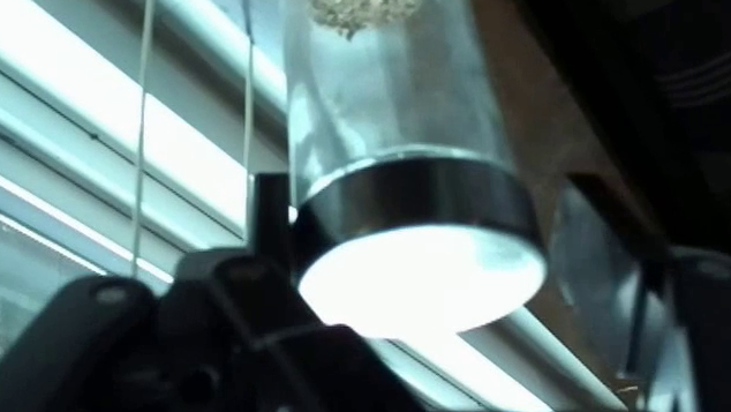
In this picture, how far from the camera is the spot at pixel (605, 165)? 0.29 m
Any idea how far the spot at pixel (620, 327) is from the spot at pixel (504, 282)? 0.02 m
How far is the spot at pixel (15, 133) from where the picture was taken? 0.31 m
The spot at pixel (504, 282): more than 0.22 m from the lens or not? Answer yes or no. No
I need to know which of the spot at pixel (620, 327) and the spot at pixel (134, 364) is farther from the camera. The spot at pixel (620, 327)
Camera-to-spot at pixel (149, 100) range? 0.29 m
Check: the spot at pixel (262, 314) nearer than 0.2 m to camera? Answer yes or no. Yes
